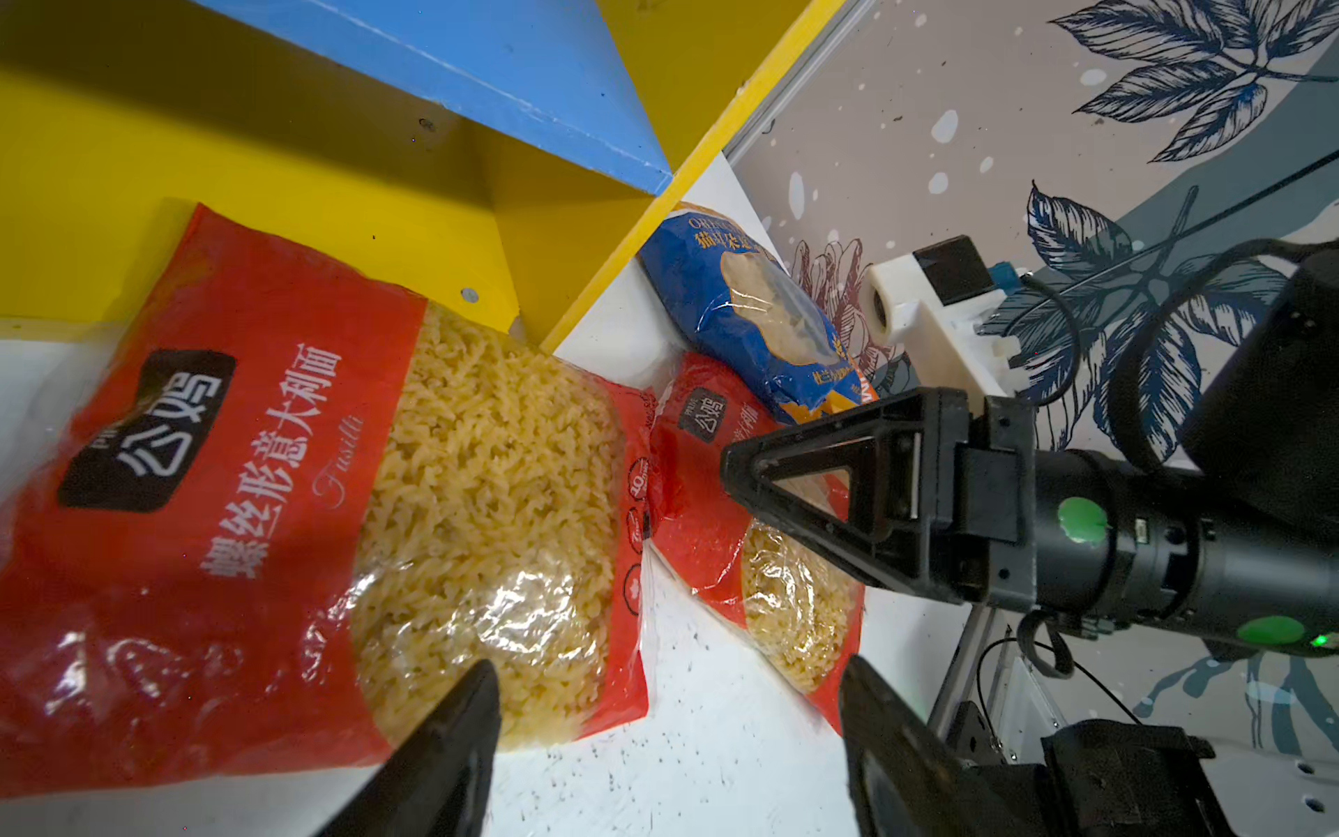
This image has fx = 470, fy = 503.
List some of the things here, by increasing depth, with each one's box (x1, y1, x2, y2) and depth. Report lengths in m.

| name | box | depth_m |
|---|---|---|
| red pasta bag | [0, 206, 655, 796] | 0.151 |
| red pasta bag | [651, 354, 864, 732] | 0.295 |
| yellow and blue shelf | [0, 0, 841, 349] | 0.295 |
| blue pasta bag | [639, 203, 863, 423] | 0.379 |

